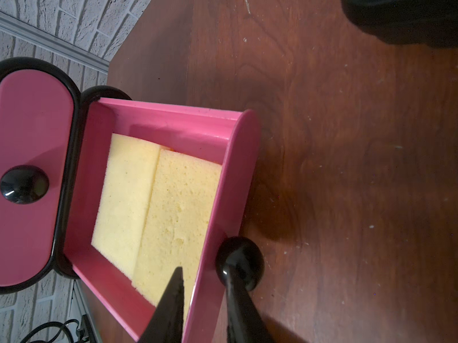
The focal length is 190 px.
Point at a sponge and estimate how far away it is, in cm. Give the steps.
Position in the image: (134, 154)
Edges: (110, 261), (137, 138)
Size in the image = √((137 − 110)² + (261 − 138)²) = 126 px
Actual size ≈ 11.5 cm
Depth = focal length × actual size ÷ size in the image = 190 × 11.5 ÷ 126 = 17.3 cm
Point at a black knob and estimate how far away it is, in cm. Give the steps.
Position in the image: (25, 181)
Edges: (24, 165), (24, 203)
Size in the image = 203 − 165 = 38 px
Actual size ≈ 2.9 cm
Depth = focal length × actual size ÷ size in the image = 190 × 2.9 ÷ 38 = 14.5 cm
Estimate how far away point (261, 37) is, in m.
0.174
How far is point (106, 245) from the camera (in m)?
0.193
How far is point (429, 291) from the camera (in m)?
0.086
